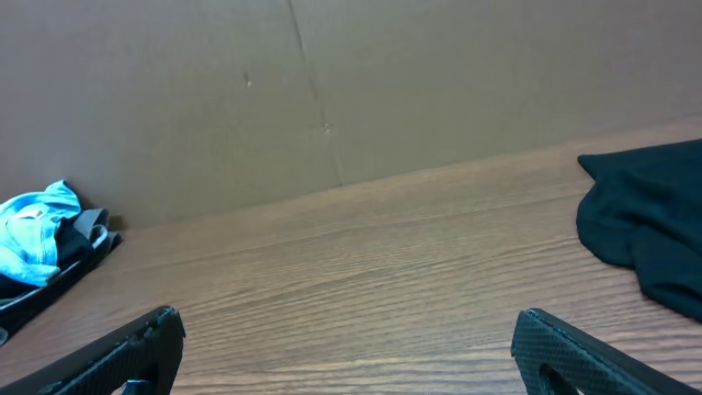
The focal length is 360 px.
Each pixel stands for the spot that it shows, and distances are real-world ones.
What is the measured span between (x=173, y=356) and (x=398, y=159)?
1.805ft

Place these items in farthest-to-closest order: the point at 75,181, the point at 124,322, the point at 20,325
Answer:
1. the point at 75,181
2. the point at 20,325
3. the point at 124,322

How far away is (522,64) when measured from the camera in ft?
1.739

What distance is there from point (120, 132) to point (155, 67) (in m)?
0.145

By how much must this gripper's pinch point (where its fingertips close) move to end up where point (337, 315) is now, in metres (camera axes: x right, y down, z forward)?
(-0.010, 0.086, 0.266)

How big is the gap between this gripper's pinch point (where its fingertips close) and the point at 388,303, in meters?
0.274

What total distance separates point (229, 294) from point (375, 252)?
0.188 metres

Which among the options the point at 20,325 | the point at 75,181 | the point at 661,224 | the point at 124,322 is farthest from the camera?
the point at 75,181

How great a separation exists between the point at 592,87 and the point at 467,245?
35.0cm

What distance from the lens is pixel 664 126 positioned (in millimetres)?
532

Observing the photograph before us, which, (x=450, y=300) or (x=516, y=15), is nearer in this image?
(x=450, y=300)

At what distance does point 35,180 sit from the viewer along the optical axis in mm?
690

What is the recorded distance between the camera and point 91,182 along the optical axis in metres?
0.684

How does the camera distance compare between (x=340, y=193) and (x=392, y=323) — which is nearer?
(x=392, y=323)

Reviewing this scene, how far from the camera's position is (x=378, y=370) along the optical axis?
0.291m

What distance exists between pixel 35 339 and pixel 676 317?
69.3 centimetres

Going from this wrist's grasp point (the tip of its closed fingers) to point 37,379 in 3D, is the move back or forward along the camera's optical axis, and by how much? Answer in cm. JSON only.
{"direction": "back", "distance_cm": 3.7}

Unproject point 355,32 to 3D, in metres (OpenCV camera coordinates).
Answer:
(0.012, -0.243, 0.526)

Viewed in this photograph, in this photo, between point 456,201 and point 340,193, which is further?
point 340,193

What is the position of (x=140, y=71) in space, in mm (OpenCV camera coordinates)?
(-338, -203, 576)

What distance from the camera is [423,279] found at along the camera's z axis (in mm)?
374

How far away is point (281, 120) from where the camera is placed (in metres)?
0.597

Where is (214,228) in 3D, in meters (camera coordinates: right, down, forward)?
(-0.237, 0.058, 0.632)

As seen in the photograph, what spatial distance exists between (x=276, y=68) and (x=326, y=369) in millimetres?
442

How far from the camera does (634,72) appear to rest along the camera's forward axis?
0.523 meters

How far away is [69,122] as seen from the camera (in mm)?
626

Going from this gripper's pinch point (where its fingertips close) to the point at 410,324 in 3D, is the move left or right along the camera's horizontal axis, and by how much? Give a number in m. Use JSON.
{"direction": "right", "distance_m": 0.058}
